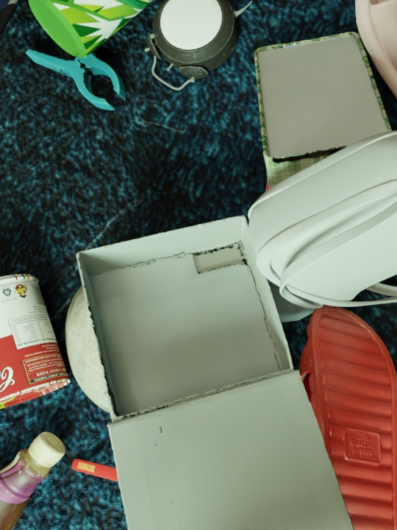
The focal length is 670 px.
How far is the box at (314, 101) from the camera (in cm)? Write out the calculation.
Endpoints: (264, 46), (287, 178)
Actual size ≈ 12.8 cm
Apparent size = √((287 - 264)² + (178 - 46)²) = 134 px
Depth = focal length × actual size / apparent size = 670 × 12.8 / 134 = 64.0 cm
